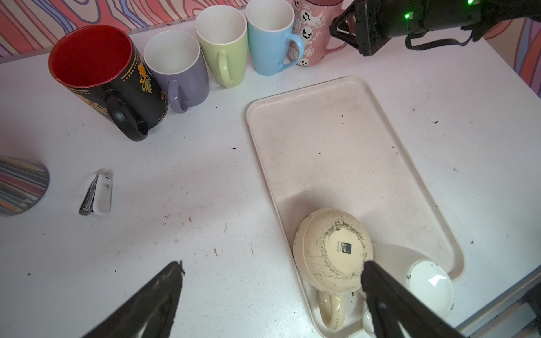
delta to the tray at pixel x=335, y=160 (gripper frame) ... Right 121 mm, down 60 mm, forward 256 mm
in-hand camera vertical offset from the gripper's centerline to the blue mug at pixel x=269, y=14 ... Up 165 mm
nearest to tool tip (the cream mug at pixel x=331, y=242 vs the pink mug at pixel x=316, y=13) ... The cream mug
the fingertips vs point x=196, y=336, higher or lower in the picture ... Higher
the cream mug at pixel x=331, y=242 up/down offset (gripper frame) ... Down 86 mm
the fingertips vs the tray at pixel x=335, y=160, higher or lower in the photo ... Lower
